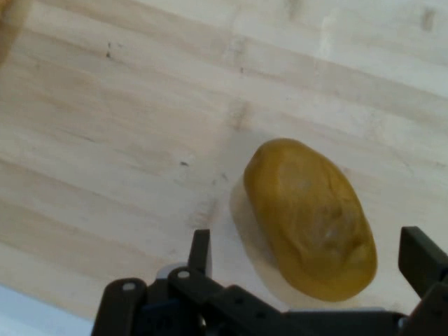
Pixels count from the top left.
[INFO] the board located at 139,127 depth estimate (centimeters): 28.8
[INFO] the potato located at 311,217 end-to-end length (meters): 0.093
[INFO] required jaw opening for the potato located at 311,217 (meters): 0.052
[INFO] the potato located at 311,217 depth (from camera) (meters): 0.213
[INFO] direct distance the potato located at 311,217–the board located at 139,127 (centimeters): 13.7
